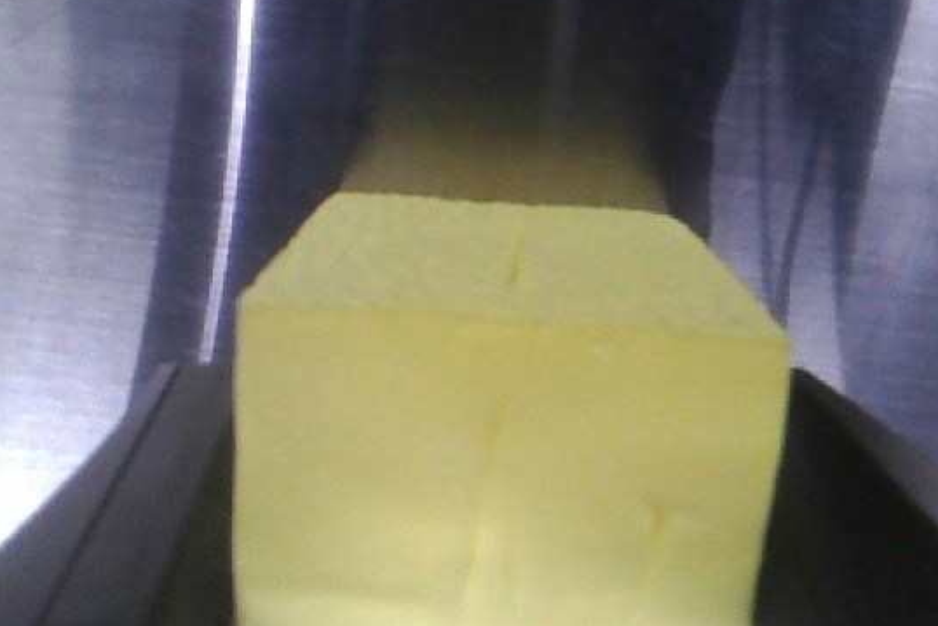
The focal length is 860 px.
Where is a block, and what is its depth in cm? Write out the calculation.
Pixel: (504, 401)
Endpoints: (237, 418), (781, 426)
Apparent size = √((781 - 237)² + (426 - 418)²) = 544 px
Real size ≈ 4.9 cm
Depth = focal length · real size / apparent size = 860 · 4.9 / 544 = 7.7 cm
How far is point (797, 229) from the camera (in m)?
0.134
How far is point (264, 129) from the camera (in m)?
0.131
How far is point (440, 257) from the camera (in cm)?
9.3
